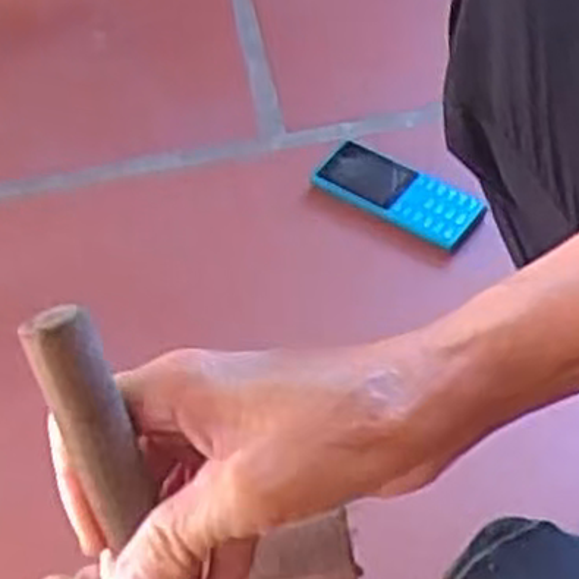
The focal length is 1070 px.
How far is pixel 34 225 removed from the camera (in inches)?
30.71

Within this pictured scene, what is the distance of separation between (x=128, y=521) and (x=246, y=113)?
61.3 cm

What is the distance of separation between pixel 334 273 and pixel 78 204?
0.198m

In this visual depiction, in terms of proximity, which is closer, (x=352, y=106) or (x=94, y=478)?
(x=94, y=478)

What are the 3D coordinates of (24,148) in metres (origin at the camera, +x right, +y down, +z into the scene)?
(-0.235, -0.124, 0.941)

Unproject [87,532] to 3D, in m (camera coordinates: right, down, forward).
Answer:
(-0.065, 0.078, 0.350)

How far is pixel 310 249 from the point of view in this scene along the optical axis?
2.577 ft

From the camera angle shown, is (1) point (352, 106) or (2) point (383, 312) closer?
(2) point (383, 312)

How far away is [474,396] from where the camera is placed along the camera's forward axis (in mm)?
334

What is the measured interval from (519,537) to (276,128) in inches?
16.25

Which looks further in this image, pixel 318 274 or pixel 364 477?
pixel 318 274

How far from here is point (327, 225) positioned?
79.2cm

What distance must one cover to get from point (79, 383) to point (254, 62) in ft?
2.138

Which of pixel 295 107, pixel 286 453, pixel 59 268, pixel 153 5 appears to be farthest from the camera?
pixel 153 5

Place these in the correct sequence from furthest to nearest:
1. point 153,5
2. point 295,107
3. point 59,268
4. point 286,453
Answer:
point 153,5, point 295,107, point 59,268, point 286,453

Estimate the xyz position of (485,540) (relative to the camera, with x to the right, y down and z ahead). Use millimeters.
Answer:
(110, 140, 613)

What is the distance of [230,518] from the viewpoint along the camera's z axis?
323 mm

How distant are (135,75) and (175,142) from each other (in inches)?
3.04

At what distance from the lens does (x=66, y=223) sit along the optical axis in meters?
0.783

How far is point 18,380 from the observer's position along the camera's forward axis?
2.452 feet

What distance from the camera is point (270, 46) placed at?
0.931m

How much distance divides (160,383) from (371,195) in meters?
0.482

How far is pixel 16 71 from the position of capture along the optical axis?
0.938m
